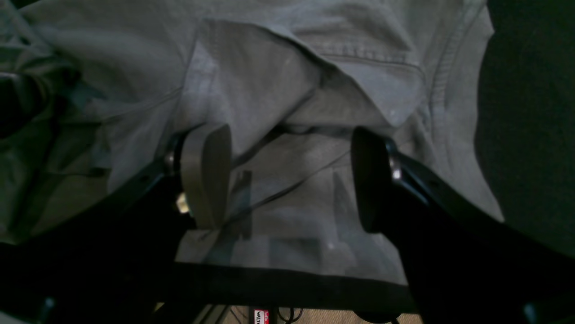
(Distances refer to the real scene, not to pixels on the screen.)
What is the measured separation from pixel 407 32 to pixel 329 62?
2.76 inches

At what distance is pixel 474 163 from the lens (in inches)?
6.76

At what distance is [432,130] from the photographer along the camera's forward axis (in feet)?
0.570

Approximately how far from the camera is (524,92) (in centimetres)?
17.4

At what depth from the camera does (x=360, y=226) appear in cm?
17.2

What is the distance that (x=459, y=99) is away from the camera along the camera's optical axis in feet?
0.567

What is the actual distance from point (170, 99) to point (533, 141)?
0.251m

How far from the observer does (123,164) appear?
156 mm

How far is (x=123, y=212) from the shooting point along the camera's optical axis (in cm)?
5.9

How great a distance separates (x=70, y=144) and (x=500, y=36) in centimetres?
31.0

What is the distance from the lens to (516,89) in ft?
0.571

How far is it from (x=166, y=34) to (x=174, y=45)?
1.2 centimetres

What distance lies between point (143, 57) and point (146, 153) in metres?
0.070

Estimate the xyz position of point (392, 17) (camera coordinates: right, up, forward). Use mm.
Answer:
(69, 96, 163)

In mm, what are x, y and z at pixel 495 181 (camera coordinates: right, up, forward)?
(146, -13, 172)

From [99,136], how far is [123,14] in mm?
102

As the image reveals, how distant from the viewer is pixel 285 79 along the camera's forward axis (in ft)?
0.496

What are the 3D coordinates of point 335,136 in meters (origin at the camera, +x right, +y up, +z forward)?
(0.033, 0.018, 0.171)
